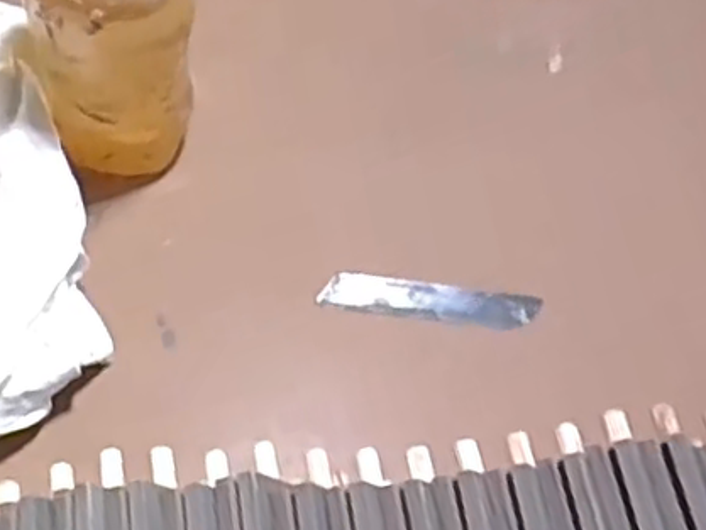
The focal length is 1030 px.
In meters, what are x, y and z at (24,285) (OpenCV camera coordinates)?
(-0.139, 0.009, 0.421)

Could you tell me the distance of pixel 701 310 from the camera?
22.72 inches

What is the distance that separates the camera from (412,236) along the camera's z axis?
0.559 metres

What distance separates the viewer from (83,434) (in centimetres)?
52.5

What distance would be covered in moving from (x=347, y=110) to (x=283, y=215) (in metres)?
0.066

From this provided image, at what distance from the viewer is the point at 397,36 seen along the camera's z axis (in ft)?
1.888

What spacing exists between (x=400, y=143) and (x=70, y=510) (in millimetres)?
297

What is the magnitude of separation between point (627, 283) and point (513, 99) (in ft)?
0.368

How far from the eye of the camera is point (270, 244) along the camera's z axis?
56.0 centimetres

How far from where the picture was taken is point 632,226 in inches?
22.94

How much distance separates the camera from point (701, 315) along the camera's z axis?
57.7 centimetres

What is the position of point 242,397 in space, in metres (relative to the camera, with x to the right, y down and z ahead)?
(-0.059, 0.069, 0.546)

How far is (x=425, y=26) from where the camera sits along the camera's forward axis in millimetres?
578

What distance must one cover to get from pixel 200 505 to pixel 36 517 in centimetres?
5.4

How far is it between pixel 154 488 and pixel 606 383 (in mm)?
309

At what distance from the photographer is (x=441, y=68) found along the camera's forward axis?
22.50 inches

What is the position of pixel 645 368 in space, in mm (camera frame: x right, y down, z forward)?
(148, 53, 584)
